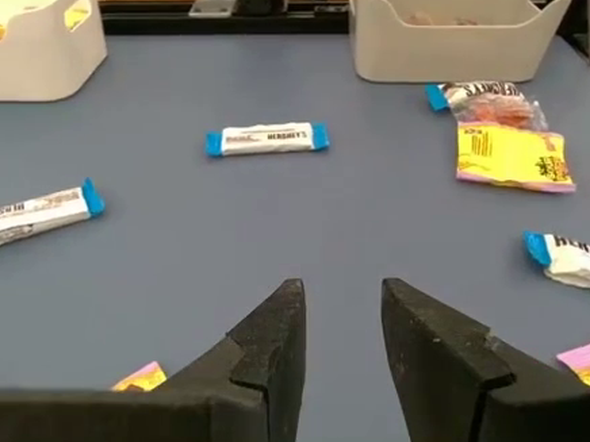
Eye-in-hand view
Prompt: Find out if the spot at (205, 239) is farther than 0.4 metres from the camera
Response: no

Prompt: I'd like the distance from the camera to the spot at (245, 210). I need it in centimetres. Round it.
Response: roughly 30 centimetres

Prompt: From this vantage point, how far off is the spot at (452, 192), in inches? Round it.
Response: roughly 12 inches

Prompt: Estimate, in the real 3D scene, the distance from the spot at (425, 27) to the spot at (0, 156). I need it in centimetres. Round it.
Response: roughly 37 centimetres

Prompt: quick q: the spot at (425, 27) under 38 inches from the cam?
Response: yes

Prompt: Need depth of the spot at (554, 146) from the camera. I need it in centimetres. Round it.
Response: roughly 32 centimetres

